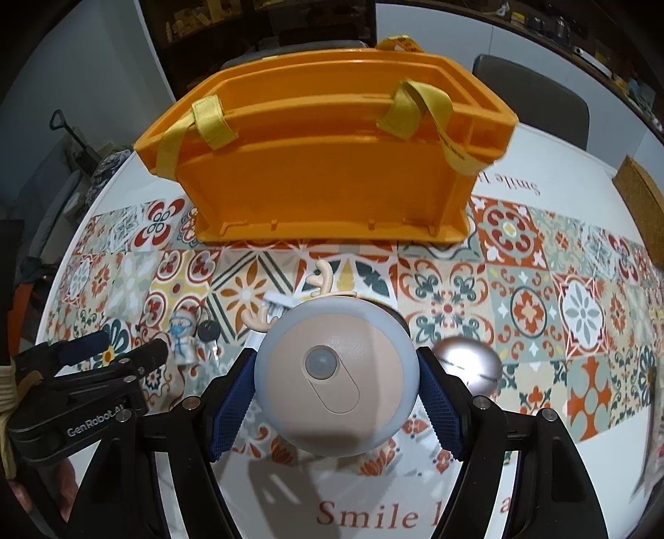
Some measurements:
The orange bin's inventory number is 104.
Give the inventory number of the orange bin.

The orange bin's inventory number is 104.

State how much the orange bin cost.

Can't tell from a photo.

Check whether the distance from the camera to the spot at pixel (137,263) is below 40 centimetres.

Yes.

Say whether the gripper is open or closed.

The gripper is open, with its jaws spread apart on either side of a round object.

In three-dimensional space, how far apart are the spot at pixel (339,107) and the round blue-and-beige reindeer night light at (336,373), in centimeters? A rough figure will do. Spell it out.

Fourteen centimetres.

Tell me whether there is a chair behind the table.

Yes, there is a dark chair behind the table.

